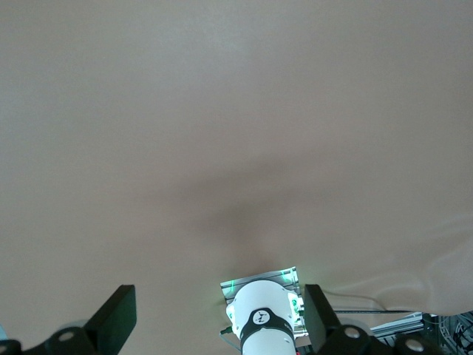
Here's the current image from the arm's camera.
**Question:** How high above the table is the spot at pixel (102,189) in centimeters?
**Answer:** 0.0 cm

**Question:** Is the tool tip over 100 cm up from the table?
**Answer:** no

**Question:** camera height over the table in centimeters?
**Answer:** 59.9 cm

